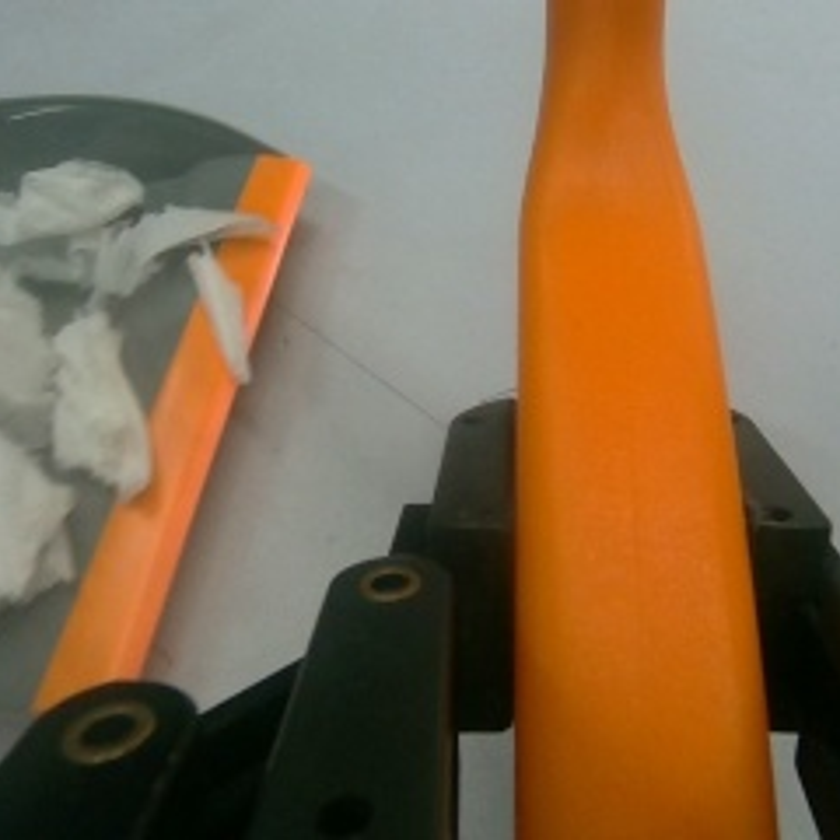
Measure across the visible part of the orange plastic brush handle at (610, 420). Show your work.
Real span ≈ 2.3 cm
Endpoints: (518, 423), (728, 417)
Span in pixels = √((728 − 518)² + (423 − 417)²) = 210 px
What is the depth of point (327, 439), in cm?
20.6
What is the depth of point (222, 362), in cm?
19.2
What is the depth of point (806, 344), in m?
0.21
